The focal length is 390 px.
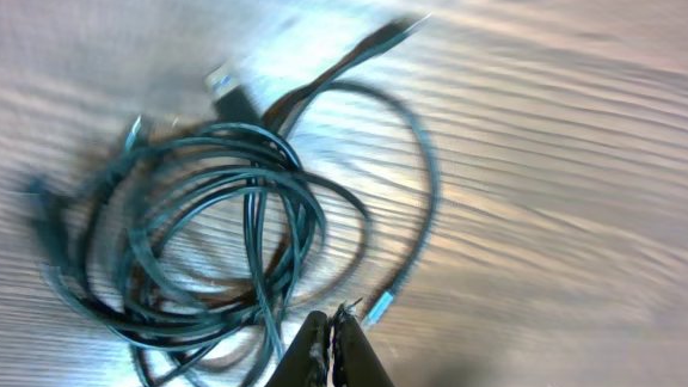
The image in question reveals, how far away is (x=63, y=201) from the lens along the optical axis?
0.181 meters

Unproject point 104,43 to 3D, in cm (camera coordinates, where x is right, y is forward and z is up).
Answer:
(-10.9, 17.3, 6.8)

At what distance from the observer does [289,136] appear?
0.207 meters

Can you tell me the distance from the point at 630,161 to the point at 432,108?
170 mm

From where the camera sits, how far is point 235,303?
0.219 meters

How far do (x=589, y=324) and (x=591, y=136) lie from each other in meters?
0.153

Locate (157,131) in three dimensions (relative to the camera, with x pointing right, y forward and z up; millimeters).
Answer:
(-91, 187, 30)

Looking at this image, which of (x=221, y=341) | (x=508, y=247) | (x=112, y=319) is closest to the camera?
(x=112, y=319)

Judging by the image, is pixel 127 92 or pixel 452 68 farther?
pixel 452 68

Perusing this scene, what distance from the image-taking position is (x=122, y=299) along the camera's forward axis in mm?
198

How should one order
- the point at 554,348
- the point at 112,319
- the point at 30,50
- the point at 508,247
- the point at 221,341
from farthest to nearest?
1. the point at 554,348
2. the point at 508,247
3. the point at 221,341
4. the point at 112,319
5. the point at 30,50

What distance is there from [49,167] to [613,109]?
34.0cm

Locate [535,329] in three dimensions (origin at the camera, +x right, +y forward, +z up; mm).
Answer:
(146, 296, -103)

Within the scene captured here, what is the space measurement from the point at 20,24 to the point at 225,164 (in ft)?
0.338

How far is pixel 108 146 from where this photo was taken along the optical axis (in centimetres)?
18.2

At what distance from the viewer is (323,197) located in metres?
0.220

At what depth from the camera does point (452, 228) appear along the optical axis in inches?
9.90

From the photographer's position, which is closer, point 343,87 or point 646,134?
point 343,87

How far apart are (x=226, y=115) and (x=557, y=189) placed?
22.4 cm

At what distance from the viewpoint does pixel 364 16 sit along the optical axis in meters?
0.205

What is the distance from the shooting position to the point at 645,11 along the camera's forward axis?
26.0 cm

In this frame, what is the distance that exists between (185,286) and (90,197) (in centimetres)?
6.5

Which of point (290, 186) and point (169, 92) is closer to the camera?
point (169, 92)
